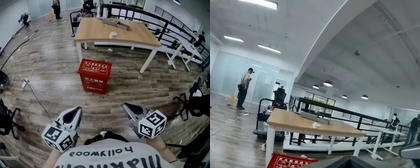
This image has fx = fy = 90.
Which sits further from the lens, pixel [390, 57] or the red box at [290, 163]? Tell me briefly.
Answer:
Pixel [390, 57] is more distant.
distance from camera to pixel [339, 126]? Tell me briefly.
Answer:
The depth is 1.22 meters.
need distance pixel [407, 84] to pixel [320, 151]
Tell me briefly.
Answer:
Straight line: 6.02 meters.
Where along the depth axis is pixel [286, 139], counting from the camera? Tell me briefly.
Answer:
The camera is 1.84 meters from pixel [286, 139].
